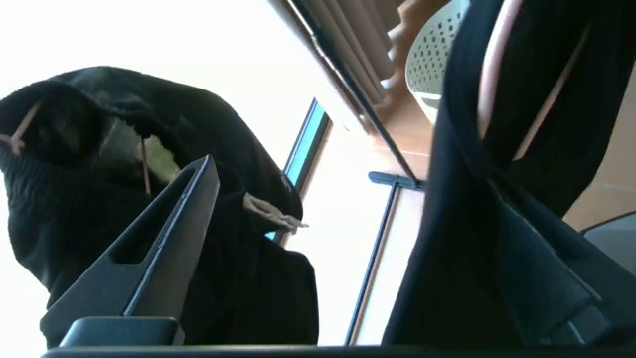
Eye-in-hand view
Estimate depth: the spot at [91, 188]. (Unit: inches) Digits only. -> 10.0
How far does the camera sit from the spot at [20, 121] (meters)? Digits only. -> 0.275
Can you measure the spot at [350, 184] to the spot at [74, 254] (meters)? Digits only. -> 1.257
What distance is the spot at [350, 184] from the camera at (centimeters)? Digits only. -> 145.1
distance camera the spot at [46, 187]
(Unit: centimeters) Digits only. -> 23.7
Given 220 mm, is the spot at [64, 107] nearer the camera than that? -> no
